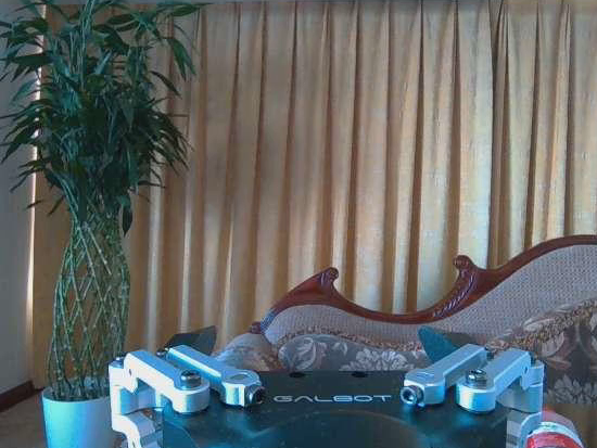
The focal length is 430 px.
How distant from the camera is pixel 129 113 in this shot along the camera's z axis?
1617 millimetres

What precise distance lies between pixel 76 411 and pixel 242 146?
5.046 ft

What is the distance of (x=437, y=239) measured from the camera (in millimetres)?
2320

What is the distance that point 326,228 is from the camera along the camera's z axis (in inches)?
94.68

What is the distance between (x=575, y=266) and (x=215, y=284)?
1784mm

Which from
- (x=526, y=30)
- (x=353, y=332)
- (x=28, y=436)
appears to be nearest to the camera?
(x=353, y=332)

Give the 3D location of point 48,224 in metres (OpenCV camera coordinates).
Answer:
(-1.487, 0.000, 2.521)

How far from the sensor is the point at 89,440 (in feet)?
5.65

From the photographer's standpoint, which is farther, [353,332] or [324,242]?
[324,242]

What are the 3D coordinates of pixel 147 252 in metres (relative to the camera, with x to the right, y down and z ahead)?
(-0.887, 0.166, 2.497)

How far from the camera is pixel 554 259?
5.739ft

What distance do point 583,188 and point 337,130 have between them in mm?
1360

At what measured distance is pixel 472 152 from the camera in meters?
2.30

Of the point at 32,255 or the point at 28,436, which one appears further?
the point at 32,255

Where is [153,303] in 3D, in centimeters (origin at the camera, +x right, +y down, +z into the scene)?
(-84.0, 46.0, 246.1)

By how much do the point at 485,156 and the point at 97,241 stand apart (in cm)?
195.3

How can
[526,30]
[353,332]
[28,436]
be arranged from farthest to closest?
[526,30] > [28,436] > [353,332]

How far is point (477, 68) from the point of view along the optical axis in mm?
2317

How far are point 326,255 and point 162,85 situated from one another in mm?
1373

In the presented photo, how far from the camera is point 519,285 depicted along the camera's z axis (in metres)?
1.75

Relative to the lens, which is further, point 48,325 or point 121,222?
point 48,325

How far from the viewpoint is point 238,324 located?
2.46m

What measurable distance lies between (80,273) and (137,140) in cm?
61.1
